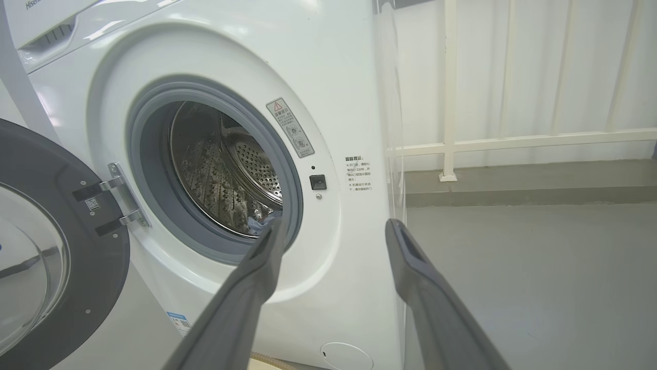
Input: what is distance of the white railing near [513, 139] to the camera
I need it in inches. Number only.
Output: 37.1
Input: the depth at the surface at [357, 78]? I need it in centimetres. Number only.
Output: 26.1
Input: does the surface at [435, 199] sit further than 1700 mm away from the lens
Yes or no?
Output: No.
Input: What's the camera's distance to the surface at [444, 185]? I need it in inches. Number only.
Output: 40.3
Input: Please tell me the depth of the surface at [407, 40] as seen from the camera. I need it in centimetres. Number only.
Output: 90.5
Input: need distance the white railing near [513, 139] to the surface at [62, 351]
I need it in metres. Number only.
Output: 1.365
